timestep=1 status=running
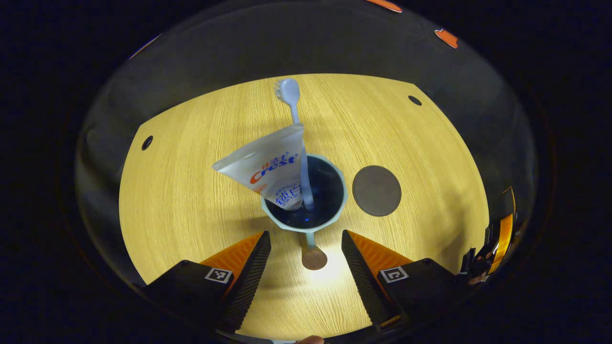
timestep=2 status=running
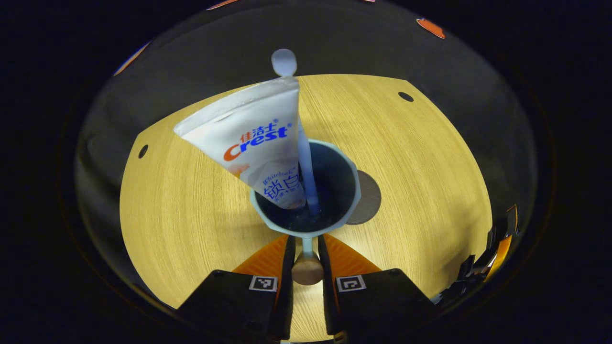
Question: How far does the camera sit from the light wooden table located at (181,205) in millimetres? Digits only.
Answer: 239

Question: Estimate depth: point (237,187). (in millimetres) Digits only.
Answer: 251

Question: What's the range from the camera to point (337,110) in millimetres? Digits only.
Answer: 332

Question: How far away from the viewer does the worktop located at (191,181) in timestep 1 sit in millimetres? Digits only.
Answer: 272

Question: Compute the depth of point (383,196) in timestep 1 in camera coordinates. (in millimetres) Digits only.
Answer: 260

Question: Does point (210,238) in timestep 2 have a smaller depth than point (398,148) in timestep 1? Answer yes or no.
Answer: yes

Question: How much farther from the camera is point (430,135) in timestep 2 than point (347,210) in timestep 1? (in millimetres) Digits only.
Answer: 46

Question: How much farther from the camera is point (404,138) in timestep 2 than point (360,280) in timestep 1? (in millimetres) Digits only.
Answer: 214

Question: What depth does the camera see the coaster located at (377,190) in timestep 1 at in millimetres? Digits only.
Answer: 265

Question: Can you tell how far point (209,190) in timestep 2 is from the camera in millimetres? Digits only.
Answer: 251

